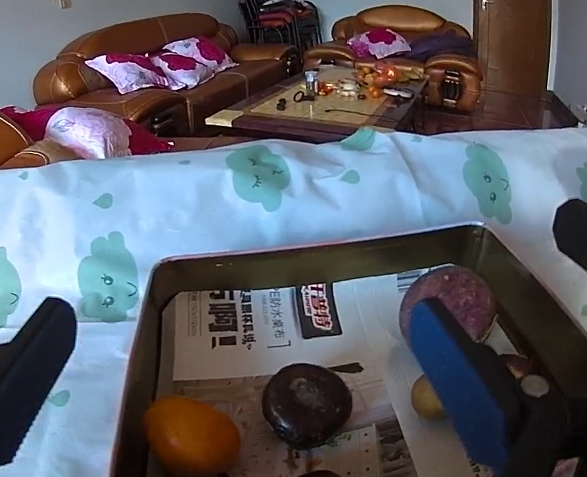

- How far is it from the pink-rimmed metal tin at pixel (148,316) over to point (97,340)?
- approximately 0.058 m
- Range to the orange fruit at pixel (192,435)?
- approximately 0.137 m
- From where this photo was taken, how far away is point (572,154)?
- approximately 0.301 m
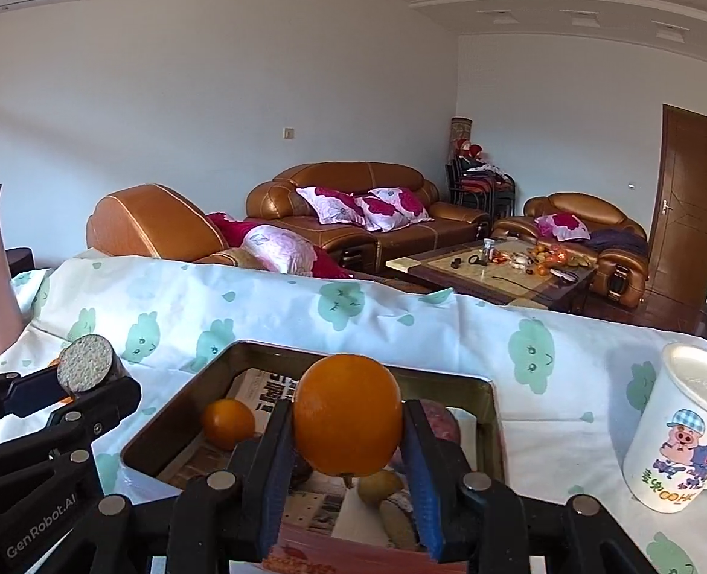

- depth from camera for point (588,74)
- approximately 3.040 m
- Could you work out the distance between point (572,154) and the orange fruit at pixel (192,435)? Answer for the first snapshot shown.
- approximately 0.367 m
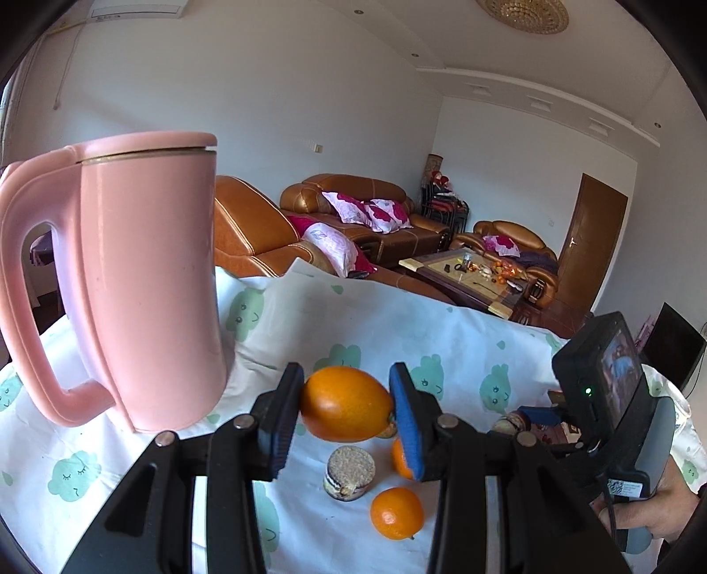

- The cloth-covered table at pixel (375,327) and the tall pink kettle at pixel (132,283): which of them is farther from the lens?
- the cloth-covered table
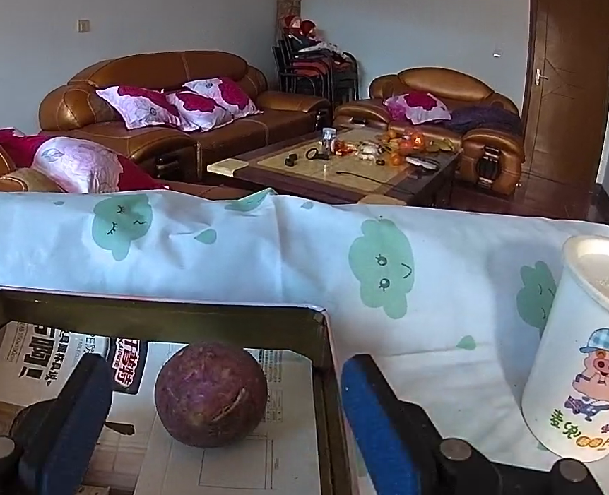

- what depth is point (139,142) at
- approximately 1.927 m
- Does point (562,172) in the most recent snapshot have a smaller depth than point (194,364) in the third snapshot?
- no
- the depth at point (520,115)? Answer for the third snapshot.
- approximately 2.857 m
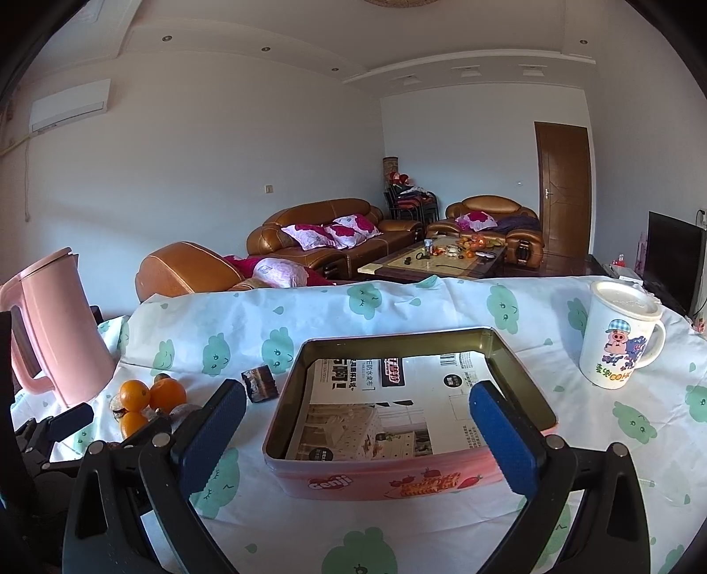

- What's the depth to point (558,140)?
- approximately 2.633 m
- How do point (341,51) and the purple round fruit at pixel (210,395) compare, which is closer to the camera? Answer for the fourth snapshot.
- the purple round fruit at pixel (210,395)
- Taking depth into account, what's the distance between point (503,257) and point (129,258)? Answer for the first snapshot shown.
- approximately 0.230 m
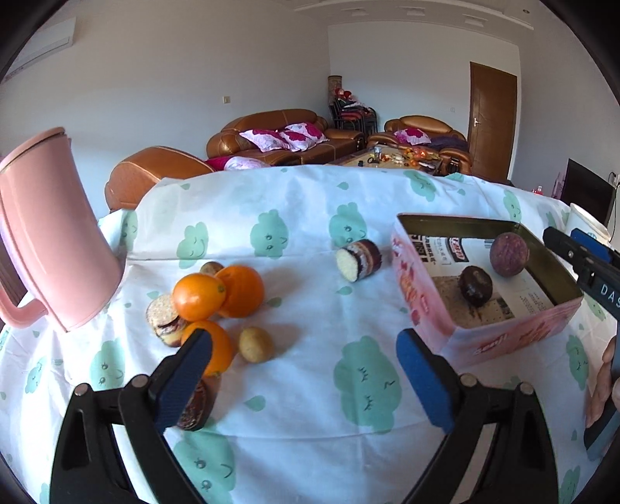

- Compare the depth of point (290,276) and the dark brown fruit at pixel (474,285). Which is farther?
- point (290,276)
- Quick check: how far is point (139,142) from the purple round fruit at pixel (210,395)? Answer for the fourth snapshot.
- approximately 1.996 m
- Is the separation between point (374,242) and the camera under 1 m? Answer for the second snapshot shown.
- no
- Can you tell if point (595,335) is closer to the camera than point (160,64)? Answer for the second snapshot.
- yes
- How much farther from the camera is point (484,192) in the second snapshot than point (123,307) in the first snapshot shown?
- 3.486 m
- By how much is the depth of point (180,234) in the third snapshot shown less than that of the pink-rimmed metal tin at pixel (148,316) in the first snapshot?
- 0.050 m
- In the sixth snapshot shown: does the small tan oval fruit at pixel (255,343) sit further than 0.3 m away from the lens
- no
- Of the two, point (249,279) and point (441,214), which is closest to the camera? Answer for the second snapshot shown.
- point (249,279)
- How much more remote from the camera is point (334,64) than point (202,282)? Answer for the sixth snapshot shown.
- approximately 3.096 m
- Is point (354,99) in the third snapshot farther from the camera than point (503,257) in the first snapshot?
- yes
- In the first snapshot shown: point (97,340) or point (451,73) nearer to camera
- point (97,340)
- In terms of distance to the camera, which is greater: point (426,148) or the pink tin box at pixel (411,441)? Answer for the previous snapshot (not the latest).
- point (426,148)
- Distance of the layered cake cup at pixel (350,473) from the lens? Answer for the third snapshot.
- approximately 0.150 m
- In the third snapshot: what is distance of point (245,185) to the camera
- approximately 1.107 m
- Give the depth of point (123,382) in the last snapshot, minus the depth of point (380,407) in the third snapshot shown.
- 0.028 m
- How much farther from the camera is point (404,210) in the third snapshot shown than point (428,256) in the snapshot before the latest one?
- 1.494 m
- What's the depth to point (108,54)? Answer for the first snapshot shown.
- approximately 2.065 m
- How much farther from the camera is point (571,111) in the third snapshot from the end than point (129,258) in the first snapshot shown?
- 3.201 m
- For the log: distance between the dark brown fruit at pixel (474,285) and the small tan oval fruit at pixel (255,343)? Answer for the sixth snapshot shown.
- approximately 0.186 m
